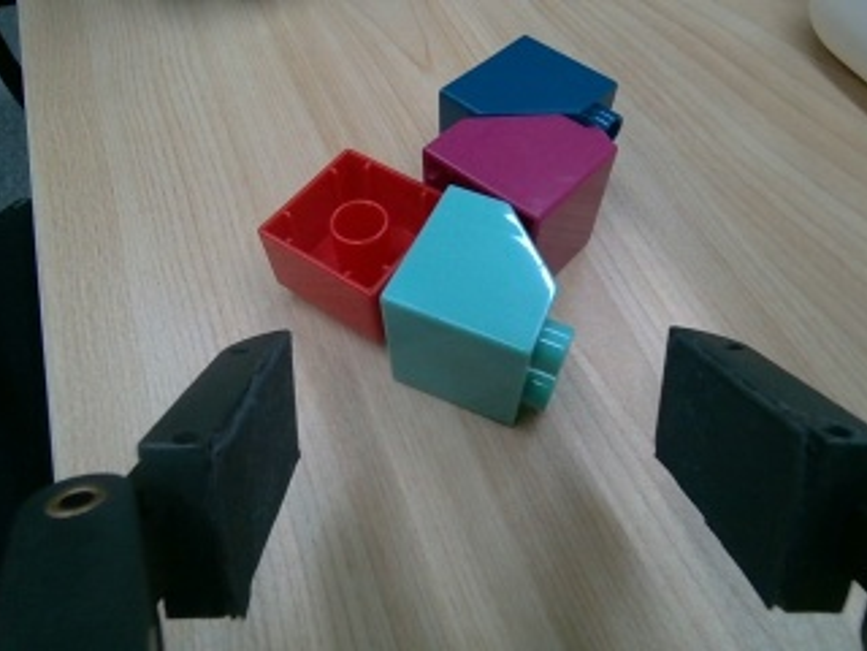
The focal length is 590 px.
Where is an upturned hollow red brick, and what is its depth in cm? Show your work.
Location: (337, 242)
Endpoints: (312, 301), (381, 163)
Size in pixels = sqrt((381 - 312)^2 + (301 - 163)^2) = 154 px
Real size ≈ 3.5 cm
Distance from the camera = focal length * real size / size in pixels = 590 * 3.5 / 154 = 13.4 cm
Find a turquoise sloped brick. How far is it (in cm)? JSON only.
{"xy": [470, 318], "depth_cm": 10.3}
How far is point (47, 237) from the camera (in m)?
0.157
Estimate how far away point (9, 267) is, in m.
0.239
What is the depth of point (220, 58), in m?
0.198
